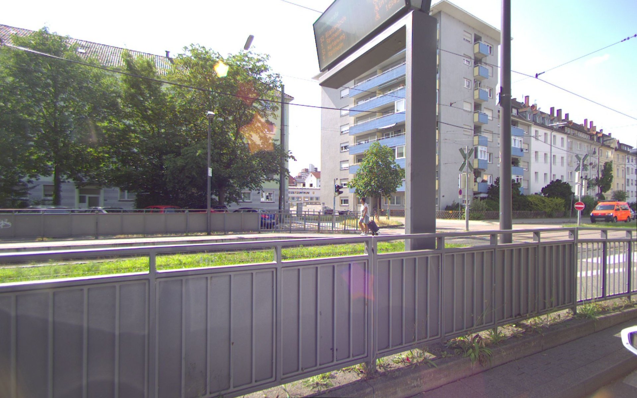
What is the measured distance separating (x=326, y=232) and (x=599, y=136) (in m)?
86.2

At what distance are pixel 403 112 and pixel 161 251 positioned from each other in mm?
9088

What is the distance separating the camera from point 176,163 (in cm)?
1949

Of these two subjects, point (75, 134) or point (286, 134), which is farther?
point (286, 134)

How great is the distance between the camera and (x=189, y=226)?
12.5 meters

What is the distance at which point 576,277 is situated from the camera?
5794mm

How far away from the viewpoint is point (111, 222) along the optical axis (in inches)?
445

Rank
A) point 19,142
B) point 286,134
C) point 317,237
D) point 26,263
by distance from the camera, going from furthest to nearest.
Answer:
point 286,134, point 19,142, point 317,237, point 26,263

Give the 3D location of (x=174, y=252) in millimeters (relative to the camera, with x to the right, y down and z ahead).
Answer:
(-4122, 1380, 9165)

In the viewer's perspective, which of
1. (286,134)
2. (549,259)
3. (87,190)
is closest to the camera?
(549,259)

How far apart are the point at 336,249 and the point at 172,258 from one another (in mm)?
4676

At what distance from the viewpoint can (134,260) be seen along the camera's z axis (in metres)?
7.95

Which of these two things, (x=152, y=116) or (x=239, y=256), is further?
(x=152, y=116)

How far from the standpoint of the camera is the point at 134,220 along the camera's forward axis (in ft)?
38.1

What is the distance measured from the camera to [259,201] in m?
40.2

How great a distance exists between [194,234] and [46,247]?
3971 millimetres

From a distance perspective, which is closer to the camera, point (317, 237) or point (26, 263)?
point (26, 263)

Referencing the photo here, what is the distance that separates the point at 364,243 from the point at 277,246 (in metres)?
2.95

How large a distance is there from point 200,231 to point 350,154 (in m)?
38.6

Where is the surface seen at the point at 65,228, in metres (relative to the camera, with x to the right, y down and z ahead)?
(-8.36, 0.86, 10.70)

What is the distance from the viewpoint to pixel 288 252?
961 centimetres

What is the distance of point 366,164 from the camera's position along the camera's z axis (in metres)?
26.3

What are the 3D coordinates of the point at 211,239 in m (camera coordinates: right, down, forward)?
(-3.53, 1.17, 10.50)
